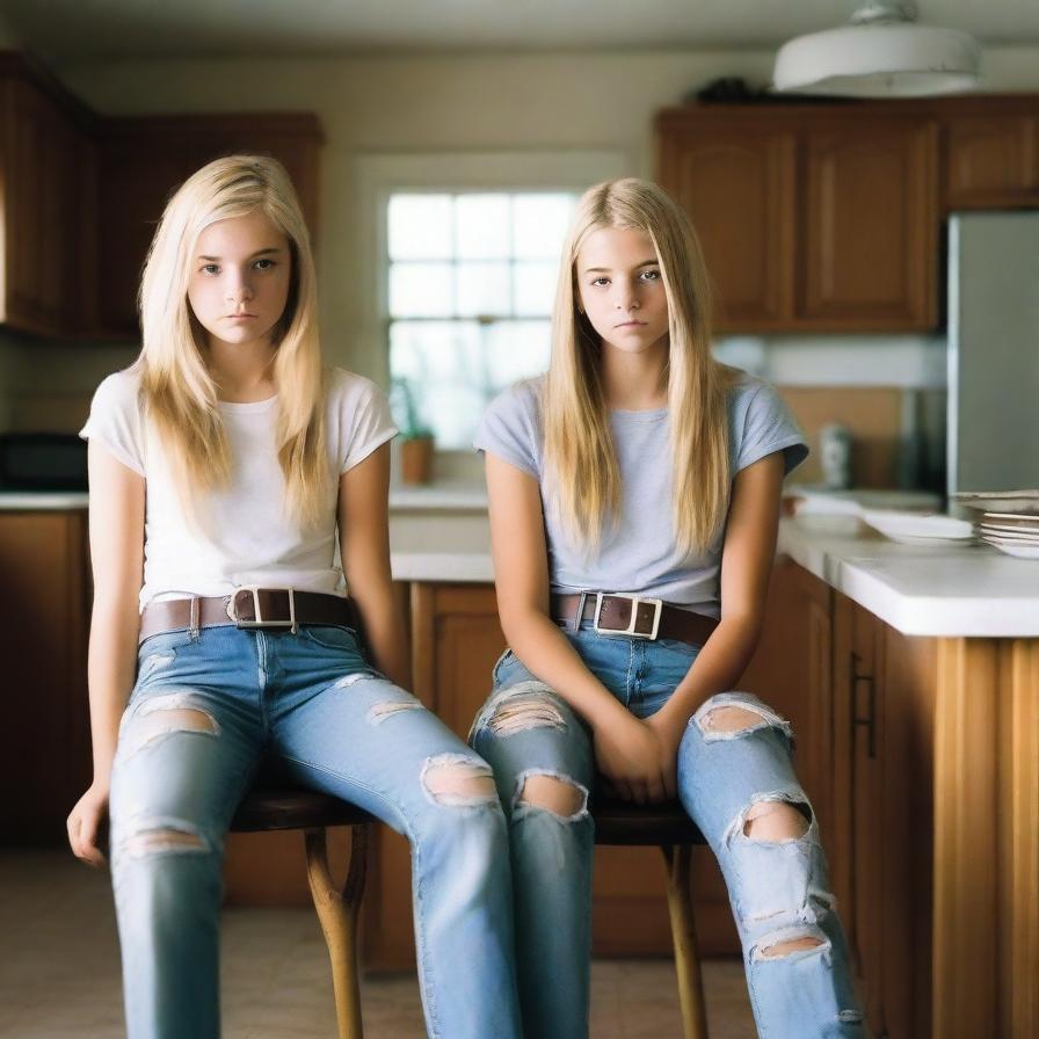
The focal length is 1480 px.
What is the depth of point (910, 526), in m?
2.217
